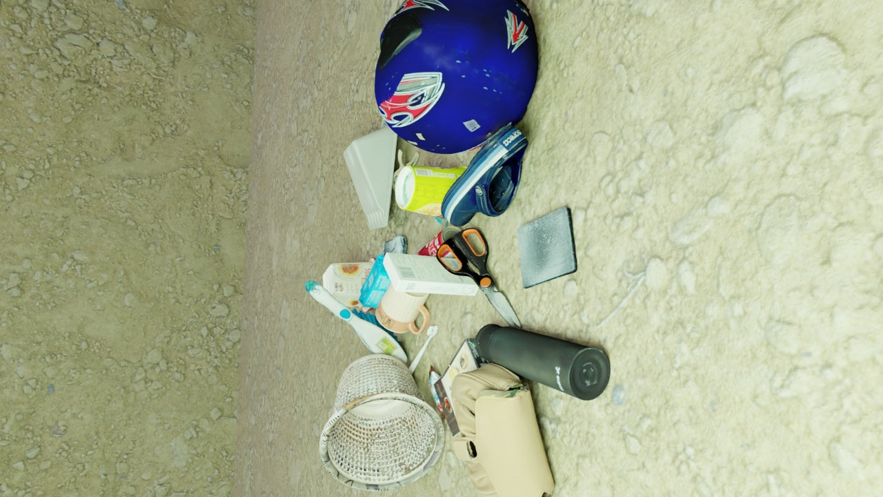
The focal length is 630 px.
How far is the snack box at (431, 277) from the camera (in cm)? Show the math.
Edge pixels: (386, 271), (472, 278)
Actual size across the line of sight ≈ 15.1 cm
Size in pixels = √((472 - 386)² + (278 - 271)²) = 86 px
Depth = focal length · actual size / size in pixels = 630 · 15.1 / 86 = 110.6 cm
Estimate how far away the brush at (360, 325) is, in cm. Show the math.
Edge pixels: (304, 286), (406, 363)
Actual size across the line of sight ≈ 25.5 cm
Size in pixels = √((406 - 304)² + (363 - 286)²) = 128 px
Depth = focal length · actual size / size in pixels = 630 · 25.5 / 128 = 125.5 cm
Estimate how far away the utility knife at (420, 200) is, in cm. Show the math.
Edge pixels: (394, 183), (453, 183)
Actual size across the line of sight ≈ 12.3 cm
Size in pixels = 453 - 394 = 59 px
Depth = focal length · actual size / size in pixels = 630 · 12.3 / 59 = 131.3 cm
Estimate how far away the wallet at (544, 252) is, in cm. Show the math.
Edge pixels: (545, 214), (553, 279)
Actual size across the line of sight ≈ 9.7 cm
Size in pixels = √((553 - 545)² + (279 - 214)²) = 65 px
Depth = focal length · actual size / size in pixels = 630 · 9.7 / 65 = 94.0 cm
